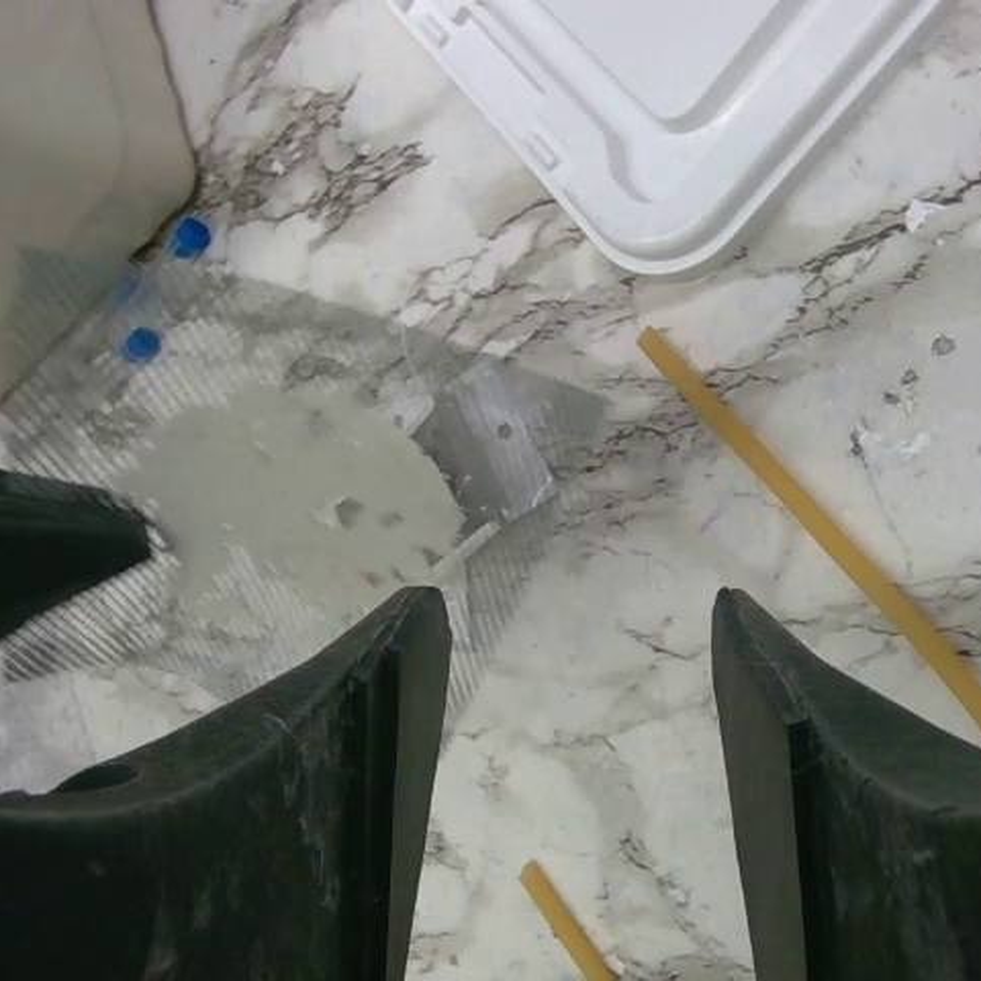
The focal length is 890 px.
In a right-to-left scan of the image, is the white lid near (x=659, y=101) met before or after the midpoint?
before

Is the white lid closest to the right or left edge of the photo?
right

